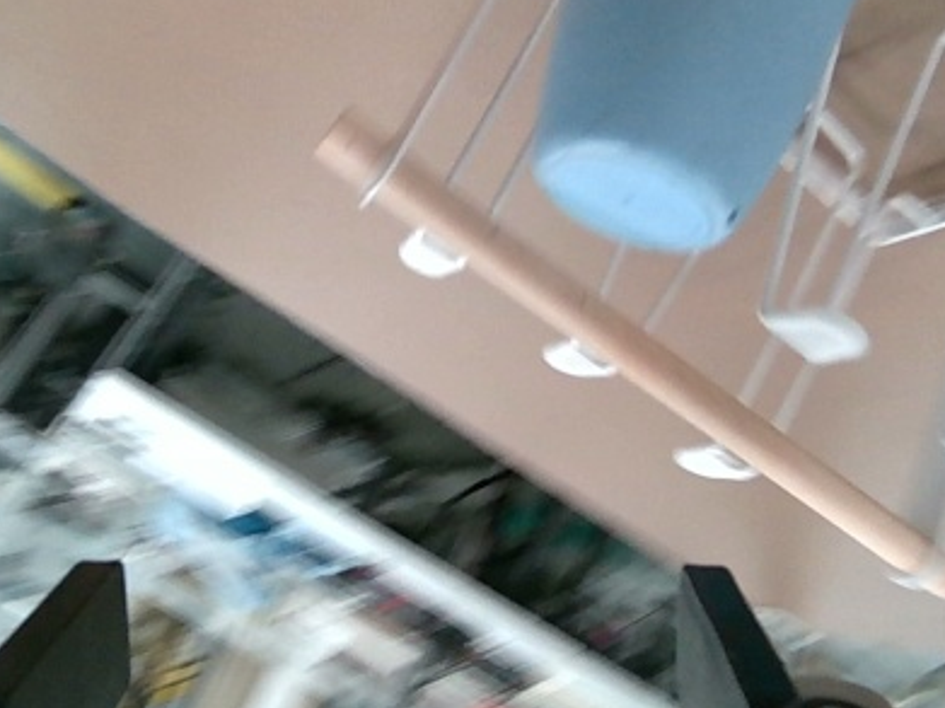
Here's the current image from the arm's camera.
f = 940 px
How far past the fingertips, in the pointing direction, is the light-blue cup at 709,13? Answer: approx. 5.7 cm
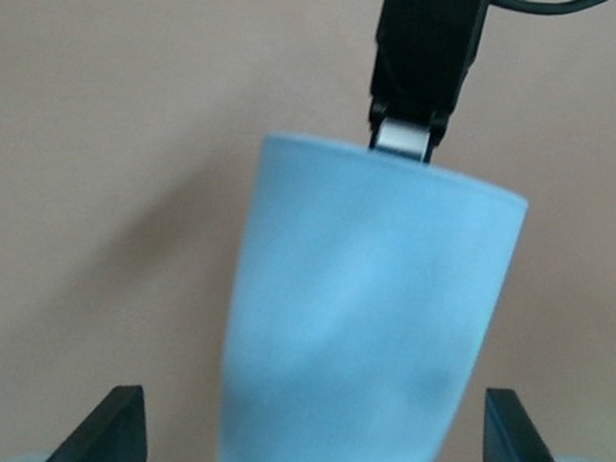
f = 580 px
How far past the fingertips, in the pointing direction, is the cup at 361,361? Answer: approx. 9.3 cm
